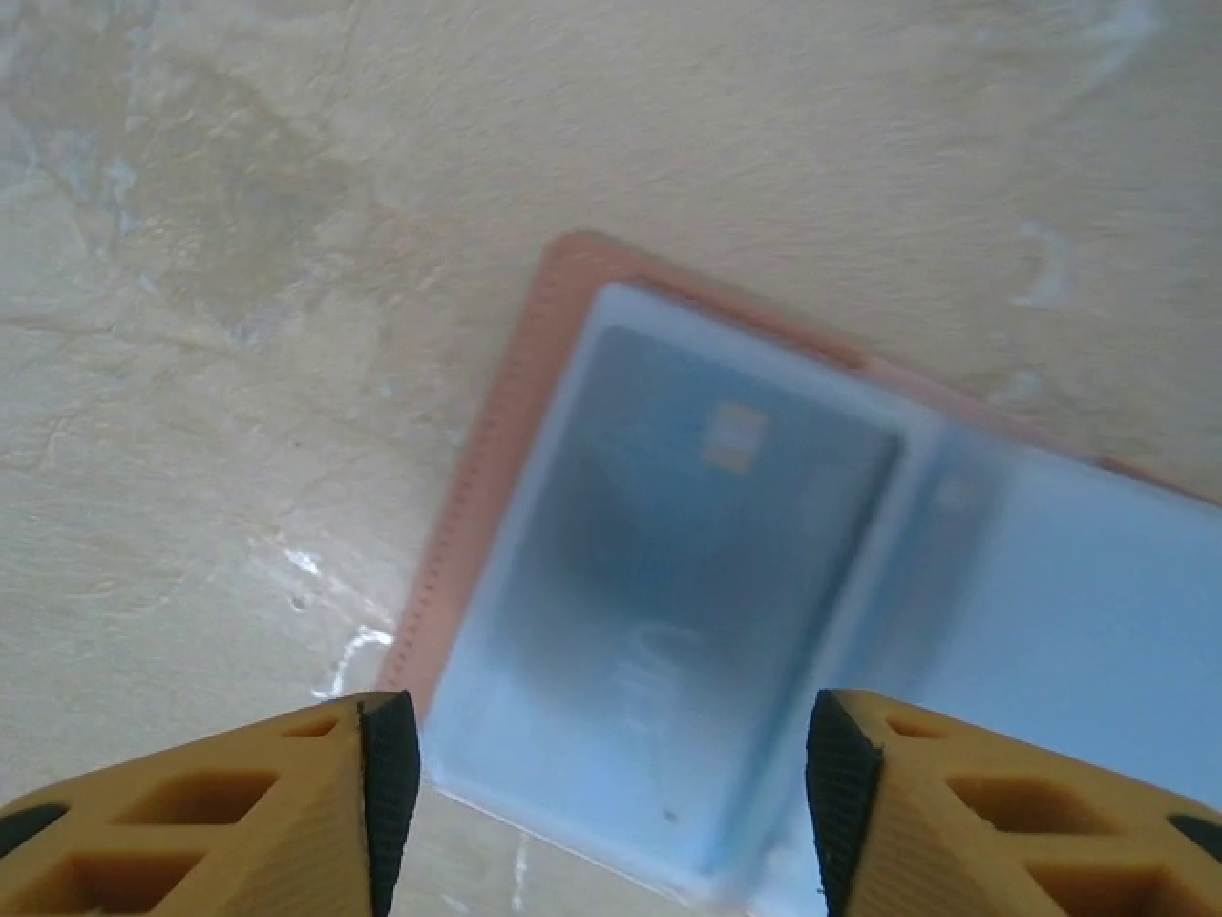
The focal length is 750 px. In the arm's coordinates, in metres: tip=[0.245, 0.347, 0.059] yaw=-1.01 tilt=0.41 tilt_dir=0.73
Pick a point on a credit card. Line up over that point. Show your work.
Credit card: pixel (669, 554)
Where the gripper would land: (629, 633)
Gap right in the picture ≈ 0.007 m
Gap up in the picture ≈ 0.015 m
Picture right, in the arm's axes = (cos(yaw), sin(yaw)) = (cos(-1.01), sin(-1.01)) = (0.532, -0.847)
Picture up, in the arm's axes = (-sin(yaw), cos(yaw)) = (0.847, 0.532)
Move = gap right × picture right + gap up × picture up = 0.007 × (0.532, -0.847) + 0.015 × (0.847, 0.532) = (0.016, 0.002) m
New position = tip + move = (0.245, 0.347) + (0.016, 0.002) = (0.261, 0.349) m
Length of the move = √(0.016² + 0.002²) = 0.016 m
Lined up already (within 0.02 m)? 0.016 < 0.02, so yes
